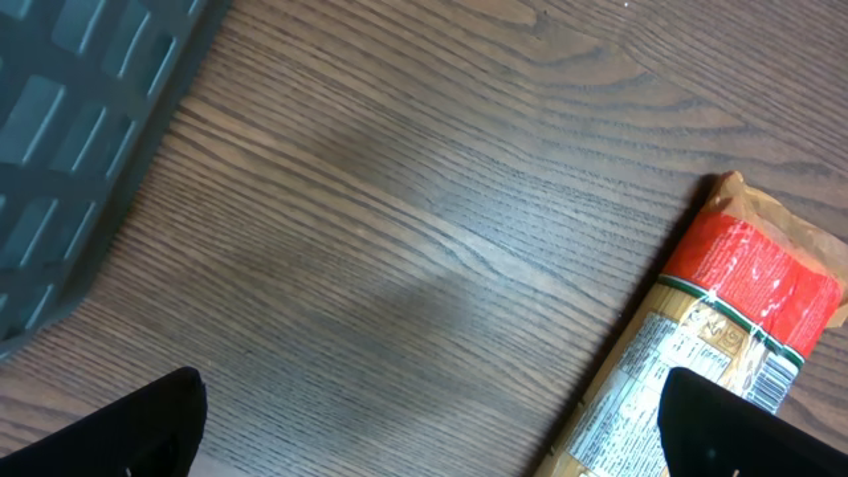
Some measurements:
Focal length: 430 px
the barcode at [778, 371] left-right relation to gripper: right
gripper lateral delta to the packet at [743, 302] (centimeters): 15.3 right
fingertip plane to the packet at [743, 302] (centimeters): 9.9
the barcode at [778, 371] distance along gripper axis (centimeters): 8.8
